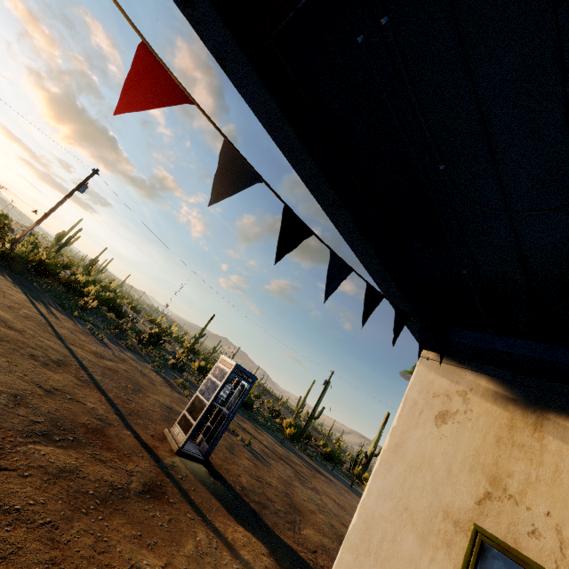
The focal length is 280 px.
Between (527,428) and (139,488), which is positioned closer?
(527,428)

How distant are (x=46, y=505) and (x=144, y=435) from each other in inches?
162

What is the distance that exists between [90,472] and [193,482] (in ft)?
9.11

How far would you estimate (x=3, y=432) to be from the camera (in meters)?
4.18

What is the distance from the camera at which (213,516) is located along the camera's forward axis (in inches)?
225

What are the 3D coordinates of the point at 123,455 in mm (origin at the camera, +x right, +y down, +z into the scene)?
(-3244, 3440, 5719)

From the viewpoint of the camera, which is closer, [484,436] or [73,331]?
[484,436]

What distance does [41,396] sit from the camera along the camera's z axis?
5.82 m

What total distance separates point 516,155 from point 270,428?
29.0 meters

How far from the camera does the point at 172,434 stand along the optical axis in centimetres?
813

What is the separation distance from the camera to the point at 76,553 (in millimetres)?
3111

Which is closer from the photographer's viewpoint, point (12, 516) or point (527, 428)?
point (527, 428)

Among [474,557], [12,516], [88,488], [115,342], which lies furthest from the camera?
[115,342]

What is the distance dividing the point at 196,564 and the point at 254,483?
5.59m

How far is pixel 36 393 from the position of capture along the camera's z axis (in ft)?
18.9

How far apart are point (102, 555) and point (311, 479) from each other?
15859 mm

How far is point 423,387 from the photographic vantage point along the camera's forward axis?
3.43 meters

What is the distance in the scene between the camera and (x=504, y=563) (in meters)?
2.26

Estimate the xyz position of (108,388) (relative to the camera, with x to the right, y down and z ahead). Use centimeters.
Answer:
(-543, 320, 880)

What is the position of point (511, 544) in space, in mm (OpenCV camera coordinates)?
(1809, 2071, 2266)

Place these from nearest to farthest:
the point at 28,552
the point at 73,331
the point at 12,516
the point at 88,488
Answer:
the point at 28,552
the point at 12,516
the point at 88,488
the point at 73,331

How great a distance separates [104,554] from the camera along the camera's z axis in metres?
3.33

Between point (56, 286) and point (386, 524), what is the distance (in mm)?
24513
